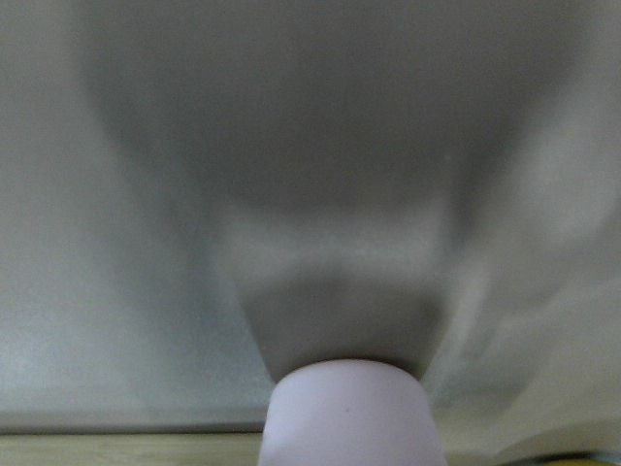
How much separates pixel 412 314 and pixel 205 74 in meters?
0.090

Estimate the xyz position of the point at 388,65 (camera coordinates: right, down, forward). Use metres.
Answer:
(0.013, -0.028, 0.077)

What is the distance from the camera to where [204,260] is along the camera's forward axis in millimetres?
116

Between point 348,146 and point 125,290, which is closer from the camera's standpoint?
point 348,146

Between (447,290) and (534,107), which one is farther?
(447,290)

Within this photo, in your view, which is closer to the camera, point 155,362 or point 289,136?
point 289,136

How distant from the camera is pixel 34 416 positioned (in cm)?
19.8

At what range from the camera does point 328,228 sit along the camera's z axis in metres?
0.107

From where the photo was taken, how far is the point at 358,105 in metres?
0.082

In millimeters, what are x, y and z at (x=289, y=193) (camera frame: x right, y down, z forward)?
(-5, -8, 98)

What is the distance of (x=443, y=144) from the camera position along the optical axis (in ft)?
0.290

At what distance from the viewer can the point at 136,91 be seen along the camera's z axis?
0.080 meters

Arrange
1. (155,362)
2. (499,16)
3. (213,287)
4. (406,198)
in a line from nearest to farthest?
(499,16), (406,198), (213,287), (155,362)

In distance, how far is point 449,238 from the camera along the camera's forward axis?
109 millimetres

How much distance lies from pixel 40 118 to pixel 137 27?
0.029 metres

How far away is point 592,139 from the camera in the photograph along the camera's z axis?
8.8cm

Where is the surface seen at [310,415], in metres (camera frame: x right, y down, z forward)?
(0.000, 0.056, 0.137)

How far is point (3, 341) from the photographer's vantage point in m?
0.147

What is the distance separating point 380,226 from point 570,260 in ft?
0.170

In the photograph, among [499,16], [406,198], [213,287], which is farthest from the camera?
[213,287]

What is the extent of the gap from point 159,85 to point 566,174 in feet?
0.272

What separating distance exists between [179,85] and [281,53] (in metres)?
0.019
